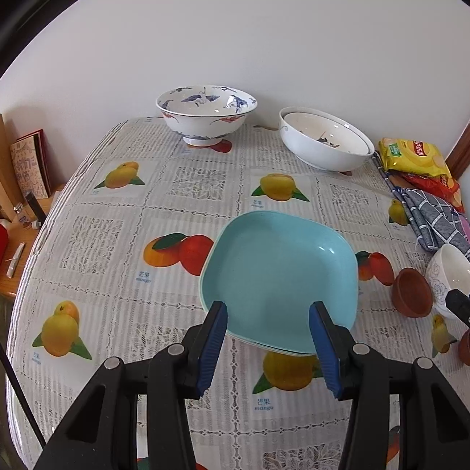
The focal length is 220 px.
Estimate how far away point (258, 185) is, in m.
0.316
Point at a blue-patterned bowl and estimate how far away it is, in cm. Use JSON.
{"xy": [206, 111], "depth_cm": 38.3}
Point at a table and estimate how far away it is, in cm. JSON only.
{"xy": [101, 230], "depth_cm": 22.1}
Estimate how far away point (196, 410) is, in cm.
14.9
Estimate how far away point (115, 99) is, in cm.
33.6
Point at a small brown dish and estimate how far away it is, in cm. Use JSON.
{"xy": [411, 292], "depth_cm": 25.5}
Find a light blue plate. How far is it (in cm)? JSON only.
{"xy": [282, 267], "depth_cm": 24.1}
